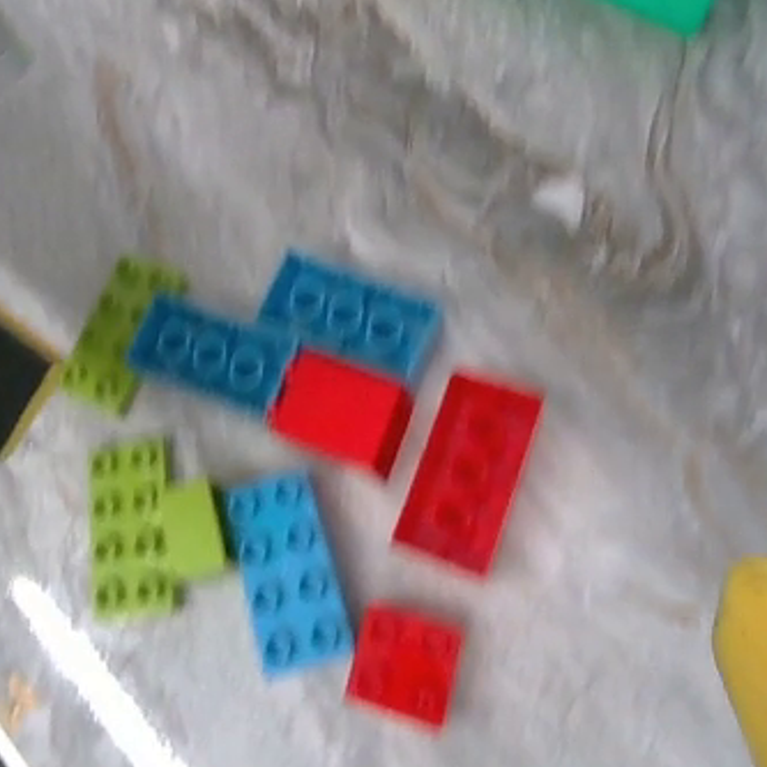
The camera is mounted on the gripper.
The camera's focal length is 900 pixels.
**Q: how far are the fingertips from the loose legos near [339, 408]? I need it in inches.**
8.6

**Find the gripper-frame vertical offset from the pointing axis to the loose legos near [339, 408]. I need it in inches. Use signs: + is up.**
-4.1

